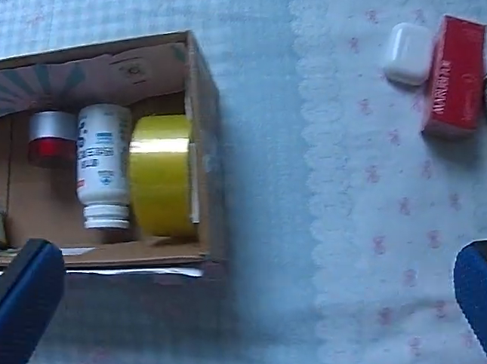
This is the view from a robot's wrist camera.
- Which way, left or right, should the cardboard box at (458,63) be dragged across the image to reach the white bottle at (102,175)?
- Left.
- The cardboard box at (458,63) is the target. Which way does the yellow tape roll have to move in the image to reach it, right or left?
- Right.
- Relative to the photo, should the cardboard box at (458,63) be pushed down or up so it arrives at the yellow tape roll?
- Down.
- The white bottle won't move. To reach it, does the cardboard box at (458,63) go up or down in the image?
- Down.
